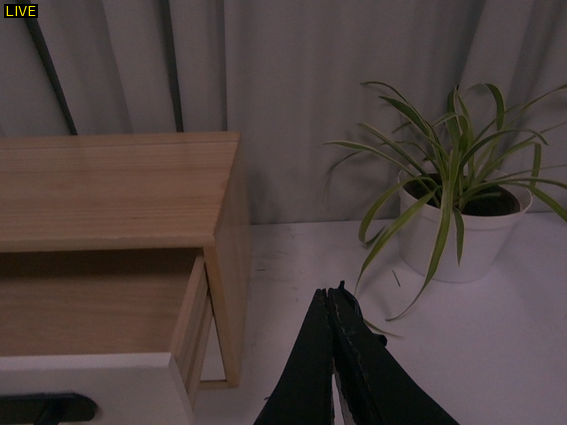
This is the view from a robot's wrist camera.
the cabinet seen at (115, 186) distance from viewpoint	0.35 m
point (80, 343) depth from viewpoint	0.29 m
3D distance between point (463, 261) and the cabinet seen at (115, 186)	0.46 m
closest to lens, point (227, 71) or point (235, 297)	point (235, 297)
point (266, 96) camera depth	0.52 m
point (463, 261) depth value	0.50 m
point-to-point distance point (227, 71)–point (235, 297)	0.31 m
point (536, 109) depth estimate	0.52 m
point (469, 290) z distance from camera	0.52 m
